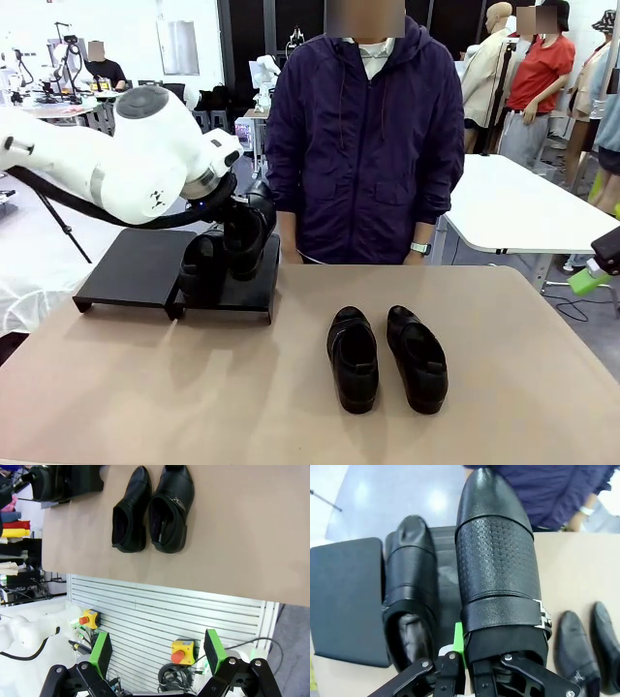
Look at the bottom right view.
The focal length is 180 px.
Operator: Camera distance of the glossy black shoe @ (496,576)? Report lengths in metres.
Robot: ~0.119 m.
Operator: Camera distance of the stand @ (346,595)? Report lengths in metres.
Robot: ~0.286 m.
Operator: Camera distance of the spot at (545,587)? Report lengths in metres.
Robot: ~0.412 m.
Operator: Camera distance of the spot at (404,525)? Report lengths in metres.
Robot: ~0.268 m.
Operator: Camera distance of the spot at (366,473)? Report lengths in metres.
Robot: ~1.548 m.
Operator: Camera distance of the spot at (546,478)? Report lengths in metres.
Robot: ~0.324 m.
